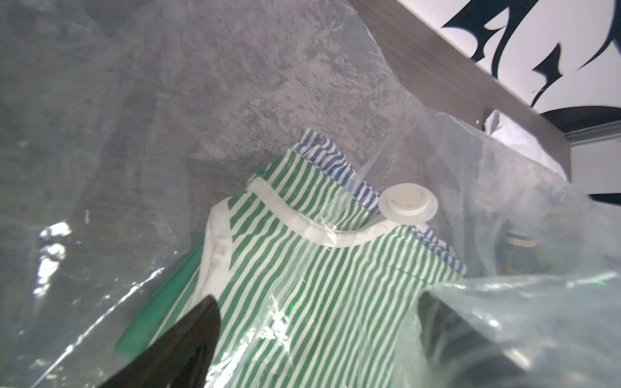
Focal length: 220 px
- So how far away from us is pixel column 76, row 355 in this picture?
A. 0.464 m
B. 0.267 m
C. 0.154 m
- C.
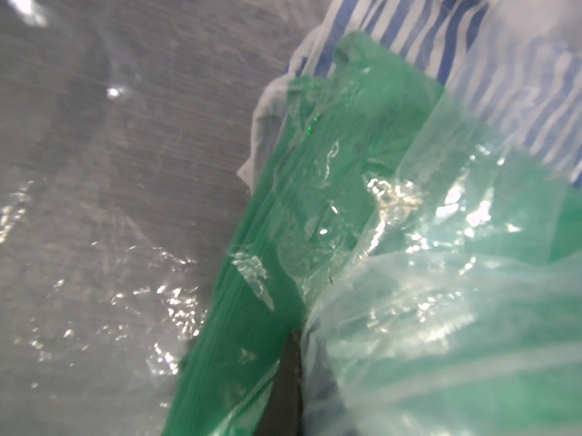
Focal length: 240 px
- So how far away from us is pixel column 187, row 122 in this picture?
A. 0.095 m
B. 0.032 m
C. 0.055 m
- A.
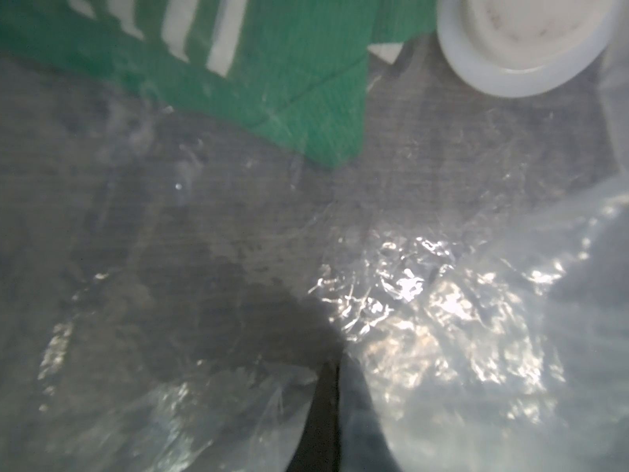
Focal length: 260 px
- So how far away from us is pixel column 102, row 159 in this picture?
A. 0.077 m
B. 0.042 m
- A.
